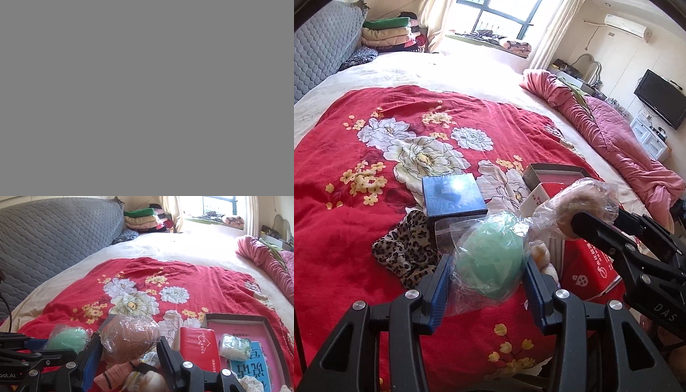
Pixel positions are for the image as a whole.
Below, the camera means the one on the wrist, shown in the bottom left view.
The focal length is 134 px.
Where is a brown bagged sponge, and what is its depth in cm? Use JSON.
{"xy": [129, 342], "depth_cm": 9.5}
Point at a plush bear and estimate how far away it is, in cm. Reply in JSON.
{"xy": [148, 389], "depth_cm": 16.0}
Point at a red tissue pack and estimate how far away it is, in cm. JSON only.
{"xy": [199, 351], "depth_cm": 16.9}
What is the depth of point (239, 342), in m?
0.212
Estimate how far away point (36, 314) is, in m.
0.436
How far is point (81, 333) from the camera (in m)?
0.149
